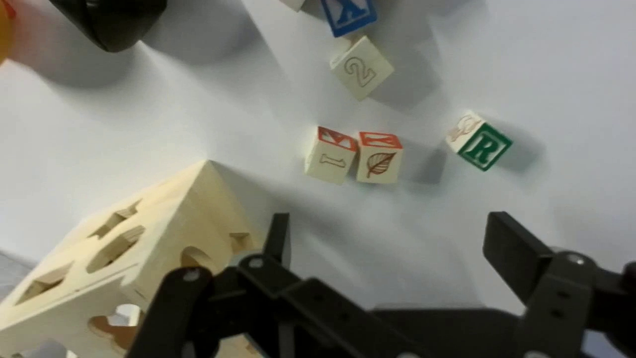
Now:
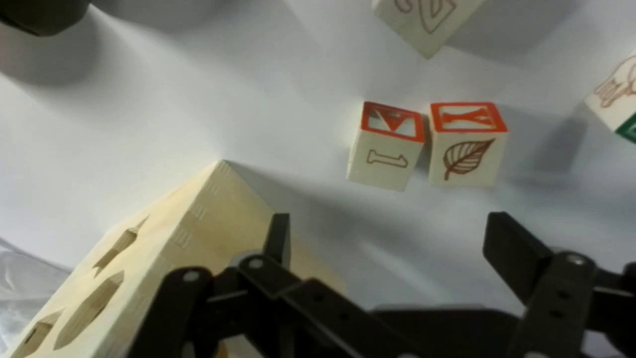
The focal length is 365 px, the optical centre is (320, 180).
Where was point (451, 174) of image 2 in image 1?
[371, 174]
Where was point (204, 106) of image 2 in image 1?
[203, 118]
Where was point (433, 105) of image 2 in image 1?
[360, 132]
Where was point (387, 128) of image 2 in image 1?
[334, 141]
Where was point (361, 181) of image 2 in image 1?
[315, 175]
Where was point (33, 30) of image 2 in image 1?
[107, 49]
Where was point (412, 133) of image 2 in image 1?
[348, 146]
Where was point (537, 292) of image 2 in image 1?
on the gripper
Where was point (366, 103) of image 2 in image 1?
[319, 127]
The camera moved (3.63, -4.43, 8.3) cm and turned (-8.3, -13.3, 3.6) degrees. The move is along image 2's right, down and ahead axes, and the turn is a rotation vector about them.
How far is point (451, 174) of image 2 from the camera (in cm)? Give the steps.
Match in image 1: (371, 174)
Lens distortion: small
Corrected for the turn = (371, 174) rotated by (8.3, 13.3, -3.6) degrees = (461, 112)
Parallax in y = 112 - 174 = -62 px
Pixels from centre = 112 - 180 = -68 px
Depth = (focal length * move down - pixels from centre * move ahead) / parallax = (365 * (-4.43) - (-68) * 8.3) / (-62) = (-1616.95 - (-564.4)) / (-62) = -1052.55 / (-62) = 17.0 cm
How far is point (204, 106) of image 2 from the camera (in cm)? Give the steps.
Match in image 1: (203, 118)
Lens distortion: small
Corrected for the turn = (203, 118) rotated by (8.3, 13.3, -3.6) degrees = (284, 71)
Parallax in x = 284 - 204 = 80 px
Pixels from centre = 284 - 320 = -36 px
Depth = (focal length * move right - pixels from centre * move ahead) / parallax = (365 * 3.63 - (-36) * 8.3) / 80 = (1324.95 - (-298.8)) / 80 = 1623.75 / 80 = 20.3 cm
